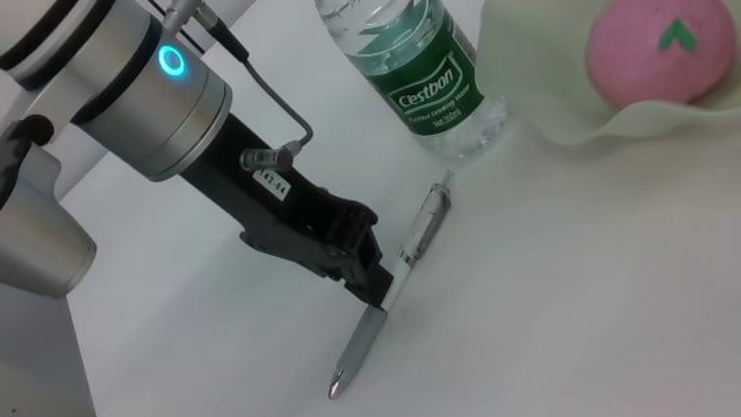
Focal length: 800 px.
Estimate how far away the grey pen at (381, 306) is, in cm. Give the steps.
Actual span ≈ 15.0 cm
Opposite edges: (331, 399), (453, 175)
Span in pixels = √((453 − 331)² + (399 − 175)²) = 255 px
Distance = focal length × actual span ÷ span in pixels = 800 × 15.0 ÷ 255 = 47.1 cm
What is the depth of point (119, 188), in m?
0.767
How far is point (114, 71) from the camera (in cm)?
30.3
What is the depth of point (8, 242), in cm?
28.2
